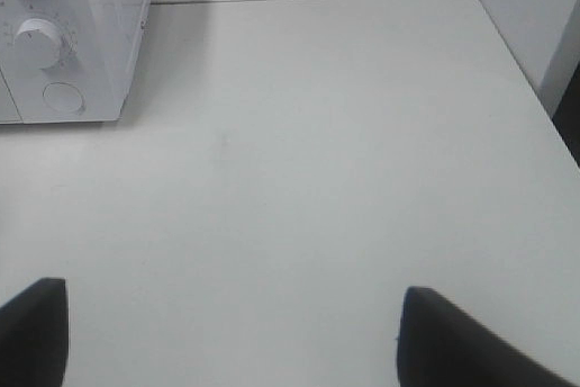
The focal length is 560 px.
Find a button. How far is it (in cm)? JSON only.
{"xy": [63, 97], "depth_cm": 50.8}
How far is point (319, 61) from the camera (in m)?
0.598
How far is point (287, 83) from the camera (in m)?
0.574
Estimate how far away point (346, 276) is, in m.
0.411
